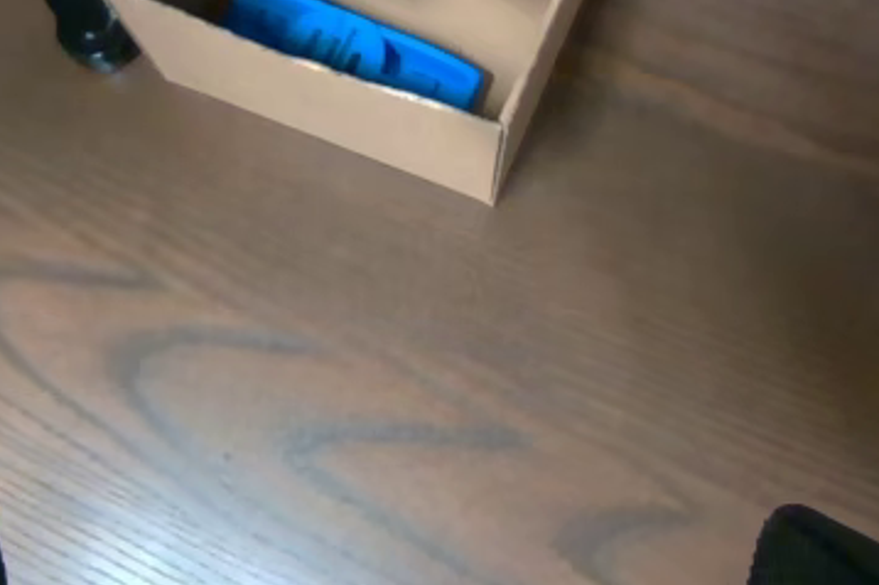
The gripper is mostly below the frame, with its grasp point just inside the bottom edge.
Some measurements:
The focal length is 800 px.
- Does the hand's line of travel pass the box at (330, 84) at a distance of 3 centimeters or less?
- Yes
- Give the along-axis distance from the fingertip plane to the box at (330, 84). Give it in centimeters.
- 27.2 centimeters
